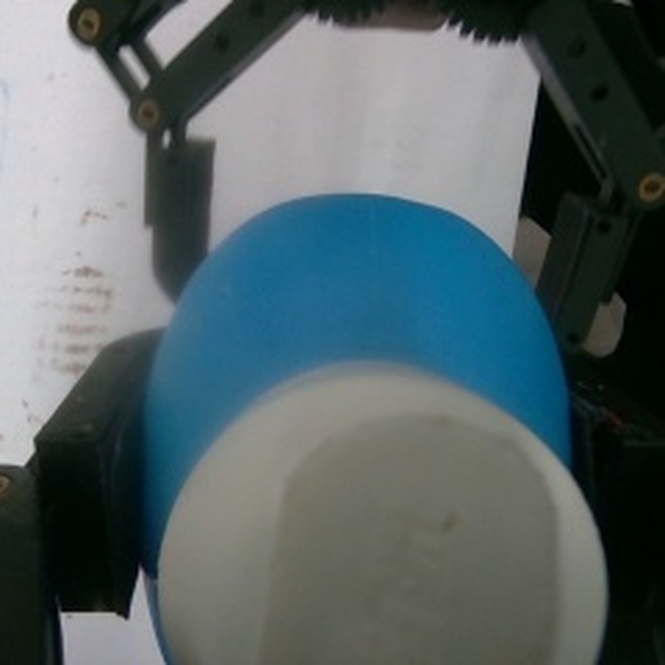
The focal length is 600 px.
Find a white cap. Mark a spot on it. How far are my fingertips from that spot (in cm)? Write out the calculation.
Where the fingertips would meet: at (323, 368), depth ≈ 11.2 cm
White cap: at (380, 538), depth ≈ 5.6 cm
Forward = object depth − fingertip depth = 5.6 − 11.2 = -5.6 cm
Right of the fingertips ≈ 0.0 cm
Down from the fingertips ≈ 1.2 cm
Total distance = √(forward² + right² + down²) = √((-5.6)² + 0.0² + 1.2²) = 5.7 cm
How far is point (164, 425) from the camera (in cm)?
7.6
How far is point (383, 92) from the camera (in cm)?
34.1
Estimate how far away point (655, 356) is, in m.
0.473
